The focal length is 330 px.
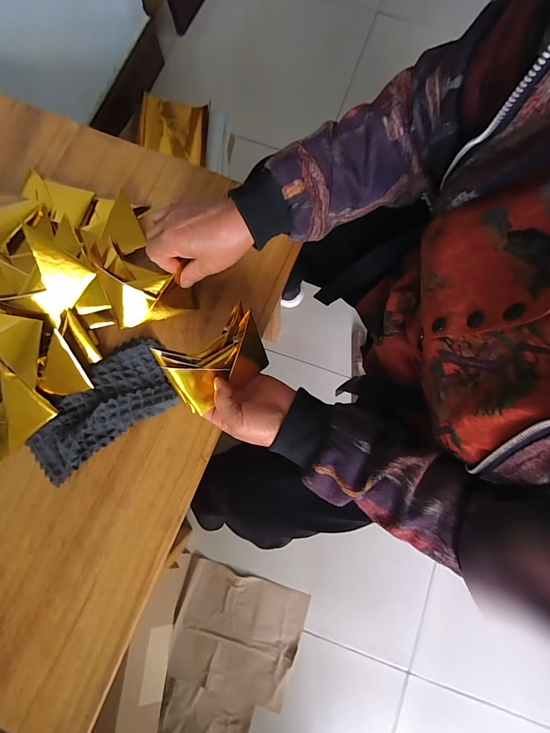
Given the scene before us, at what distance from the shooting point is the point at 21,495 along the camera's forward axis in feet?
1.250

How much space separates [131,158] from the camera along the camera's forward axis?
1.489ft

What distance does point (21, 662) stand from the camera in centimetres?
34.9

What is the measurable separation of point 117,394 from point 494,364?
0.371m

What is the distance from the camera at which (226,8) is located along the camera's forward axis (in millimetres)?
1126

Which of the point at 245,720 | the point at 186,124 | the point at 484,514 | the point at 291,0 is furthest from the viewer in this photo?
the point at 291,0

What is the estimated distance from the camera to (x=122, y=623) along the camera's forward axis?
35.6 cm

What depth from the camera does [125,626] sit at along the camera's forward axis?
0.355m

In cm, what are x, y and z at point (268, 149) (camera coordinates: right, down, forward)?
(-1.9, -66.2, 101.6)

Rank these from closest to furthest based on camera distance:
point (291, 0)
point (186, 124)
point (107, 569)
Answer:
1. point (107, 569)
2. point (186, 124)
3. point (291, 0)

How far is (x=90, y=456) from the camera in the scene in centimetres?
38.4

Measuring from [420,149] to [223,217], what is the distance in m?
0.191

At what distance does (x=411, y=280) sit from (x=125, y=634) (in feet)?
1.639

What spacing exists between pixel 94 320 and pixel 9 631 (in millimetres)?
348

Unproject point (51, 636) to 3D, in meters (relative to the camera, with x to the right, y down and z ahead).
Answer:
(-0.236, 0.286, 0.353)

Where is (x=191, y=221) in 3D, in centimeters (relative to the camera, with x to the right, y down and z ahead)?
(-8.1, -14.1, 32.4)

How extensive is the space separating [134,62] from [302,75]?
2.255 feet

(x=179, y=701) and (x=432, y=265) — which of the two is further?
(x=179, y=701)

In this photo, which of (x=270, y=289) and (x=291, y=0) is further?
(x=291, y=0)

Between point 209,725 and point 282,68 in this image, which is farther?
point 282,68

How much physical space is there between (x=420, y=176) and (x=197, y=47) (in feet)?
4.168

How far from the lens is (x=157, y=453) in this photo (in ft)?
1.274

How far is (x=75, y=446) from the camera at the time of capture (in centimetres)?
36.5
